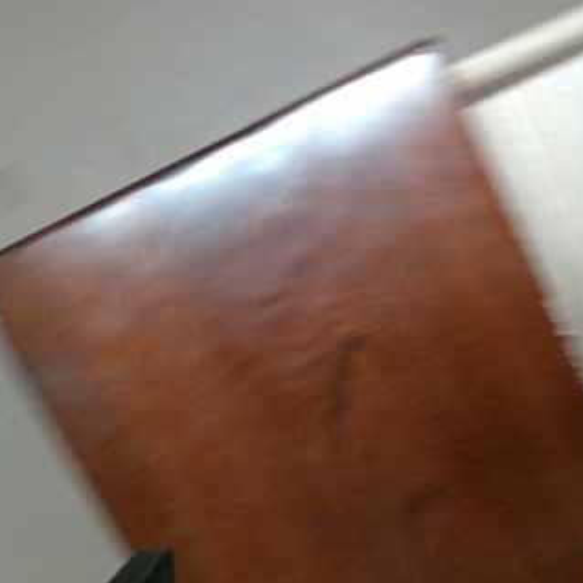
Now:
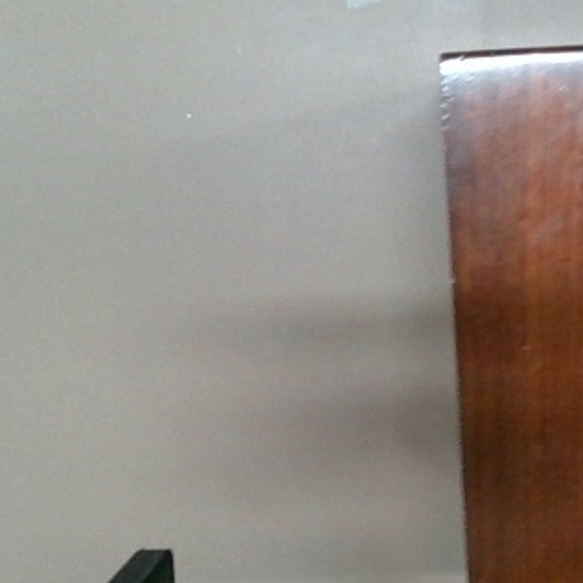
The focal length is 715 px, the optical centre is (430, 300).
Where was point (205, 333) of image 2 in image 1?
[18, 564]
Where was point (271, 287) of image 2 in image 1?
[59, 495]
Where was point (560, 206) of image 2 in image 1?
[141, 359]
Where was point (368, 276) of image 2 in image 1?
hidden
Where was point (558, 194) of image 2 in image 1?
[133, 348]
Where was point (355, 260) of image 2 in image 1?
hidden
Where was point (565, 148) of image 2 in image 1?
[118, 305]
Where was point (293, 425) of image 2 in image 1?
out of view
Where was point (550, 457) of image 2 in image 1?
out of view
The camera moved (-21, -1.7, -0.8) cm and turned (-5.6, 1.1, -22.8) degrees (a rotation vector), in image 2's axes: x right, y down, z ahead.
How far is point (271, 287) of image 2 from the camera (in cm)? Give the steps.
Match in image 1: (59, 495)
Lens distortion: small
Corrected for the turn = (59, 495) rotated by (5.6, -1.1, 22.8) degrees = (13, 265)
Parallax in x = 13 - 271 = -258 px
Pixels from centre = 13 - 430 = -417 px
Depth = (focal length × move right - pixels from centre × move ahead) / parallax = (715 × (-21) - (-417) × (-0.8)) / (-258) = (-15015 - 333.6) / (-258) = -15348.6 / (-258) = 59.5 cm
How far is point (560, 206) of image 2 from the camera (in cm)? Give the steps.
Match in image 1: (141, 359)
Lens distortion: small
Corrected for the turn = (141, 359) rotated by (5.6, -1.1, 22.8) degrees = (137, 170)
Parallax in x = 137 - 560 = -423 px
Pixels from centre = 137 - 430 = -293 px
Depth = (focal length × move right - pixels from centre × move ahead) / parallax = (715 × (-21) - (-293) × (-0.8)) / (-423) = (-15015 - 234.4) / (-423) = -15249.4 / (-423) = 36.1 cm
